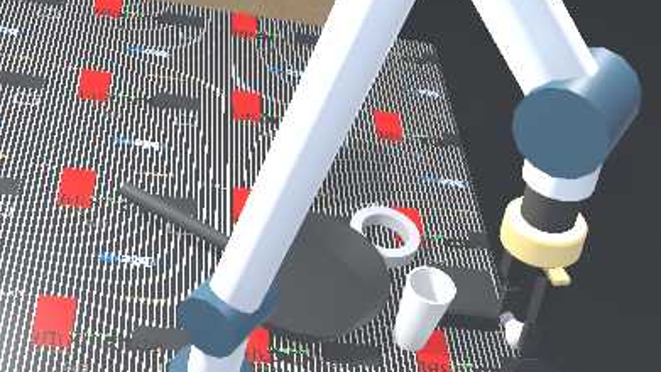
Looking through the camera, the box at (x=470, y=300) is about 1.48 m away.
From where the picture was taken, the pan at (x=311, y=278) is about 1.48 m away.
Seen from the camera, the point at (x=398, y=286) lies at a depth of 1.51 m.
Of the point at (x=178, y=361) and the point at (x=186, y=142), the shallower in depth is the point at (x=178, y=361).
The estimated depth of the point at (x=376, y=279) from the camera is 1.47 m.
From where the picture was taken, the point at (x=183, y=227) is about 1.44 m away.
